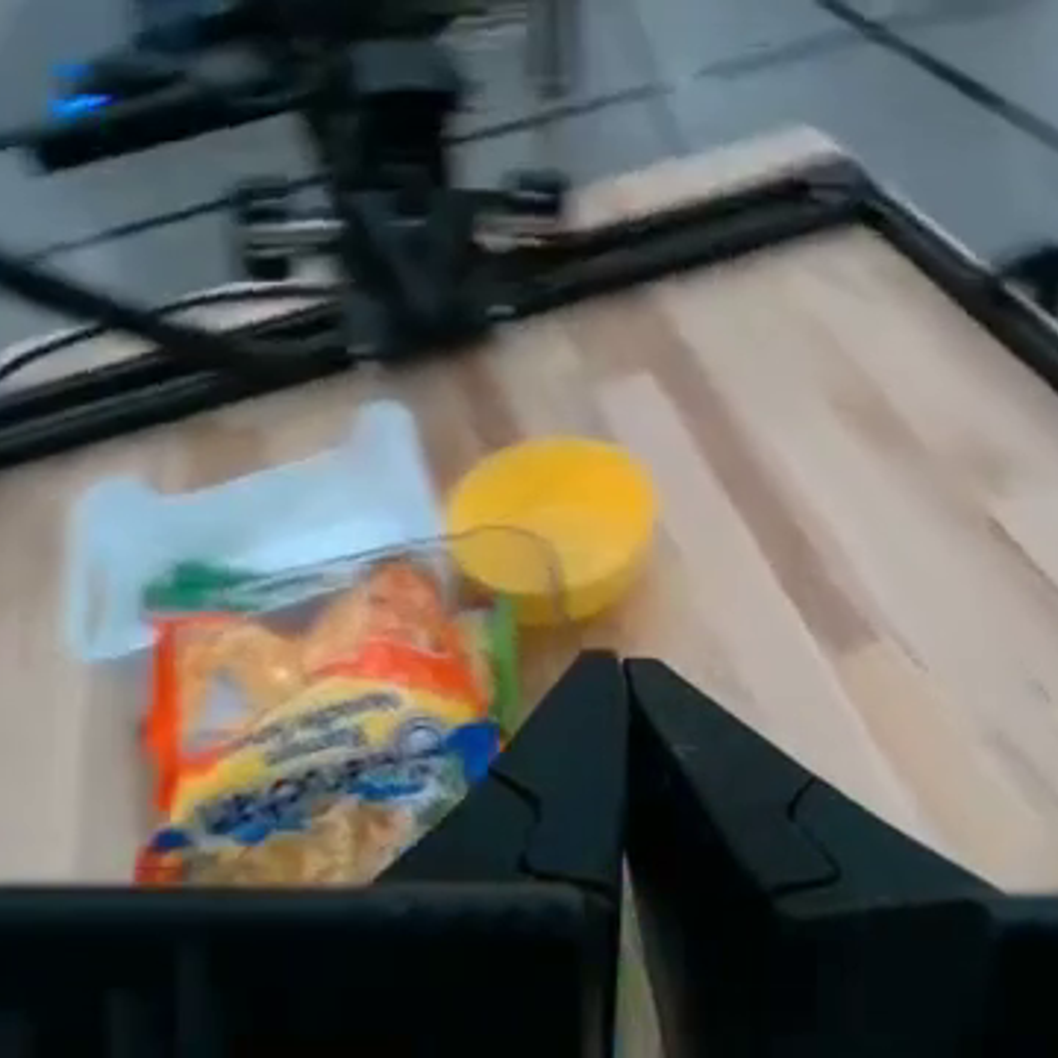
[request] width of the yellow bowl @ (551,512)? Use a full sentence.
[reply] The yellow bowl @ (551,512) is roughly 4.4 in across.
